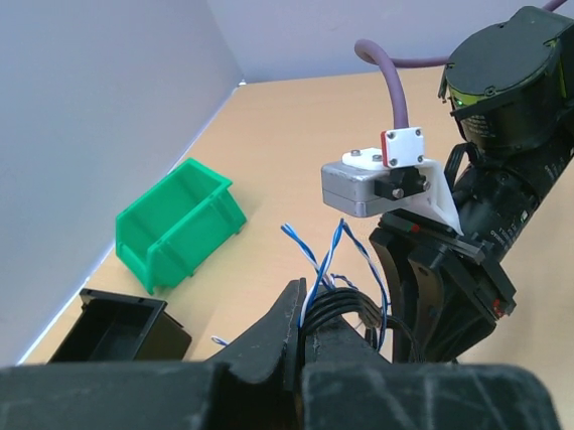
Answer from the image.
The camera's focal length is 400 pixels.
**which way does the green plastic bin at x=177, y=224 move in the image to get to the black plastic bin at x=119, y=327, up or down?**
down

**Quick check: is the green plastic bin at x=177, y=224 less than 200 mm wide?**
yes

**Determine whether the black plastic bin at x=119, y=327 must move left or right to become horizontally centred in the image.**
right

